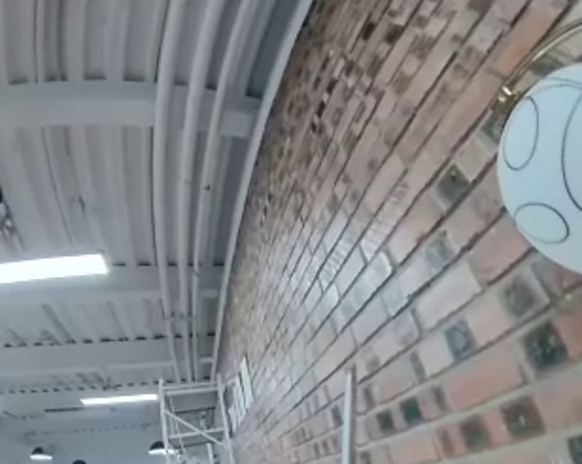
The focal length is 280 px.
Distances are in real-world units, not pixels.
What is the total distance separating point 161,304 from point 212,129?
2.484 m

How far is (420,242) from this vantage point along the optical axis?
407mm

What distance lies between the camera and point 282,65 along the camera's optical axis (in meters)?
1.323

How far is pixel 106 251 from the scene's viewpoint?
2.590m

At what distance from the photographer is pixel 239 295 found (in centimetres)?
185.6

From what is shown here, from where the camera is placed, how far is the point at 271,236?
119.0cm

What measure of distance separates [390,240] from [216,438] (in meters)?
2.974

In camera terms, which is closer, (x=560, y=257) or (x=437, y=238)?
(x=560, y=257)

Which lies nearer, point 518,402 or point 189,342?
point 518,402

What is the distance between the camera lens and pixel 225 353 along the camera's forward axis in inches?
97.13

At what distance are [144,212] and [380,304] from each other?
241.9cm

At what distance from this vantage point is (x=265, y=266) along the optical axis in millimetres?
1239

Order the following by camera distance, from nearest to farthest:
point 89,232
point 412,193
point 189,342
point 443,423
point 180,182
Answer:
point 443,423, point 412,193, point 180,182, point 89,232, point 189,342

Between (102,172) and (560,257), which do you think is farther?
(102,172)

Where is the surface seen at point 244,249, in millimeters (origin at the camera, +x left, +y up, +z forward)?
(275, -101, 1731)

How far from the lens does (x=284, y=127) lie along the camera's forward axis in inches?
46.06

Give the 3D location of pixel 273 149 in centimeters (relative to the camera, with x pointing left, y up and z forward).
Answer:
(8.1, 35.6, 129.3)

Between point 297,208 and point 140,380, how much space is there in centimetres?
467.6

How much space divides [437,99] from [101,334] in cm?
436.8

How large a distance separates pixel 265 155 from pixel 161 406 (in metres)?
2.388

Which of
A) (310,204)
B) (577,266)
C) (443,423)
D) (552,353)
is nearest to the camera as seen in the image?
(577,266)

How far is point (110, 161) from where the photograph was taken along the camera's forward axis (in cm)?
204.6

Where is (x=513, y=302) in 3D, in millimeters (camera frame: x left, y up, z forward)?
(-243, -65, 248)
